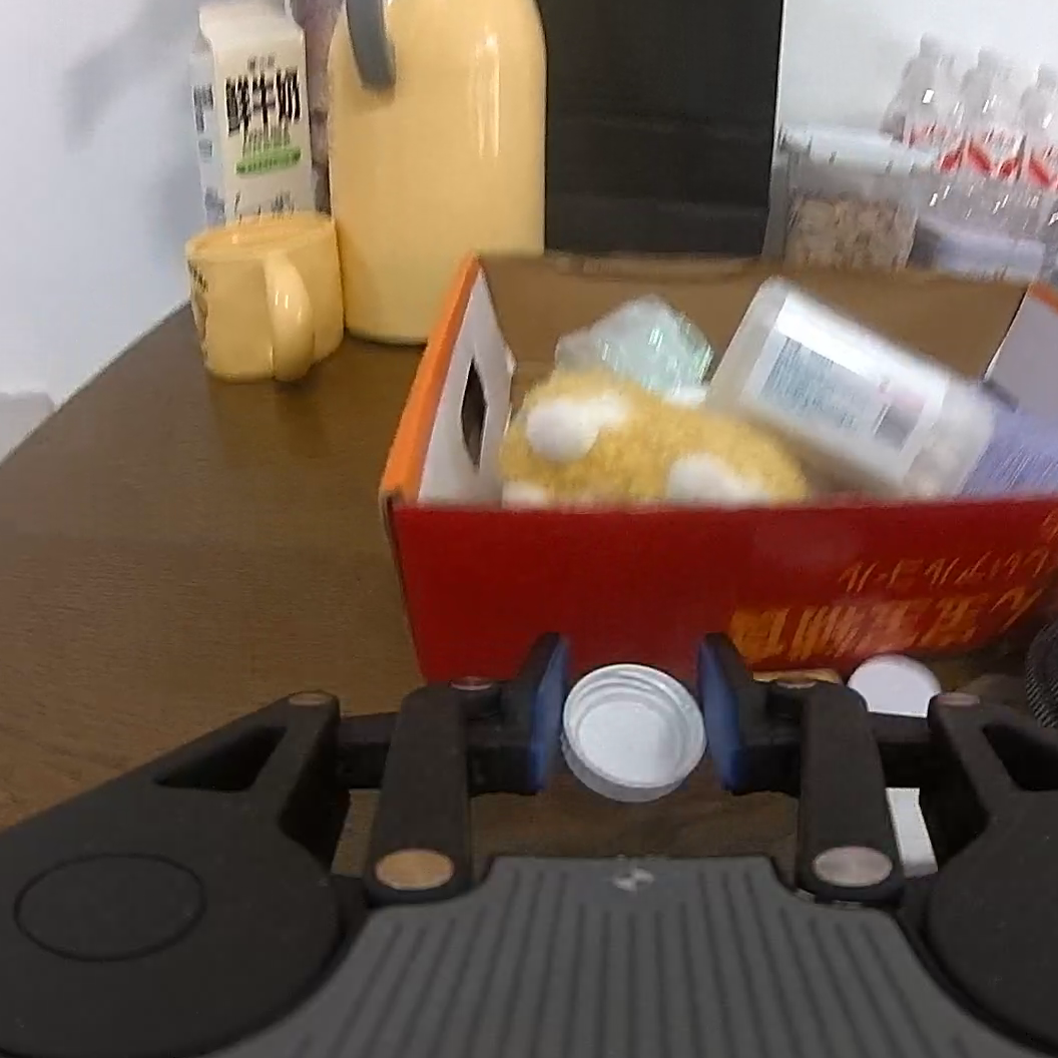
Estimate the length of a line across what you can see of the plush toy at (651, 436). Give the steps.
Actual span ≈ 8.2 cm
Opposite edges: (504, 438), (767, 435)
Apparent span = √((767 - 504)² + (438 - 435)²) = 263 px
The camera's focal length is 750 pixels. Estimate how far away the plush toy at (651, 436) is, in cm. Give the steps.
Depth = focal length · actual span / apparent span = 750 · 8.2 / 263 = 23.4 cm
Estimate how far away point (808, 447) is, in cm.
22.0
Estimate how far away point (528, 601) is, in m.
0.189
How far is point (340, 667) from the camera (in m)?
0.217
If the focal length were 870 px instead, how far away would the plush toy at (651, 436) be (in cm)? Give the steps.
Depth = focal length · actual span / apparent span = 870 · 8.2 / 263 = 27.1 cm
